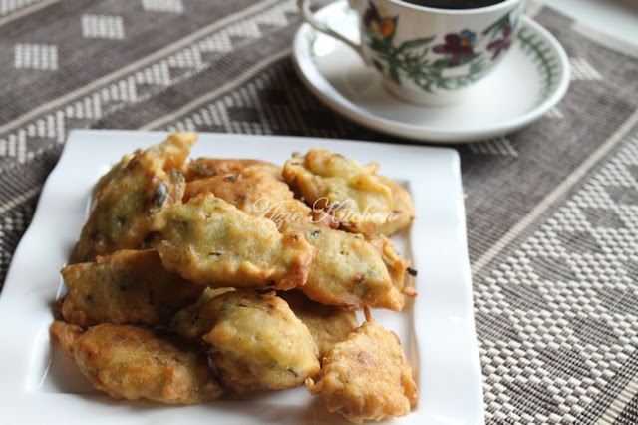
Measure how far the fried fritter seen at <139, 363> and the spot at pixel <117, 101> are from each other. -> 25.0 centimetres
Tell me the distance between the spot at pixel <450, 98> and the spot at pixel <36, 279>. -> 26.1 centimetres
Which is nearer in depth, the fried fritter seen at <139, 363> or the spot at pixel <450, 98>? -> the fried fritter seen at <139, 363>
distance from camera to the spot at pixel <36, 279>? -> 51.4 centimetres
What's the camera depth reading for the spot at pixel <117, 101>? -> 67.4 centimetres
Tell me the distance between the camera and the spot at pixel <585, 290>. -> 55.5 centimetres
